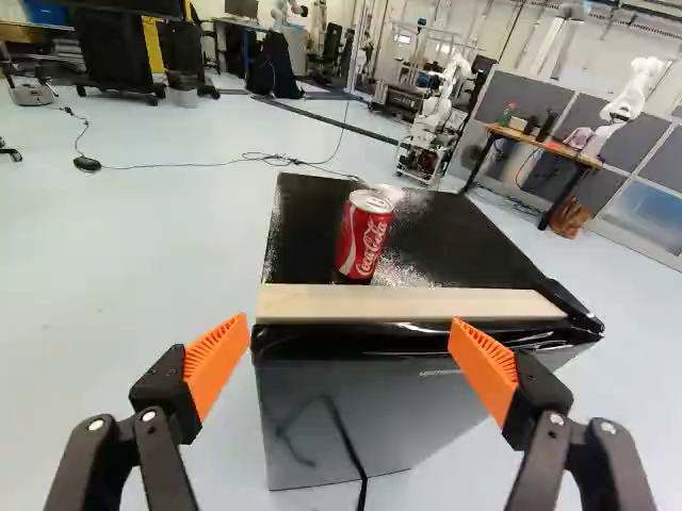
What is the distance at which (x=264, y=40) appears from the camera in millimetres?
4453

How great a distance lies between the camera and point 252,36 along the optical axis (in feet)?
16.988

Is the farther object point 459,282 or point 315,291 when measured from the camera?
point 459,282

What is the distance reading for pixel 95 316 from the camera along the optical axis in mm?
1015

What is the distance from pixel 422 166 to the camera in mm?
2886

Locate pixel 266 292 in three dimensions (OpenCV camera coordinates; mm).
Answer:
(-108, 33, 324)

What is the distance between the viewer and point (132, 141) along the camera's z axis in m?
2.339

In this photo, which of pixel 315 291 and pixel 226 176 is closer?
pixel 315 291

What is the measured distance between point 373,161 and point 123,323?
2934mm

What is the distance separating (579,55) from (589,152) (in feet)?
19.378

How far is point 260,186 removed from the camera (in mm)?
2130

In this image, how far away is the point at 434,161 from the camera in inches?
110.69

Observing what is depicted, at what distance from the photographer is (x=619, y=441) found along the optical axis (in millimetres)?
91

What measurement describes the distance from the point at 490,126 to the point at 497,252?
2.877m

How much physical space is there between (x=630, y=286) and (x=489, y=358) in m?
3.037

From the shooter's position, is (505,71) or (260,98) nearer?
(505,71)

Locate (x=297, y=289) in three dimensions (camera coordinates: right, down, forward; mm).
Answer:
(-71, 30, 335)

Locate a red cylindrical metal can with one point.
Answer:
(364,235)
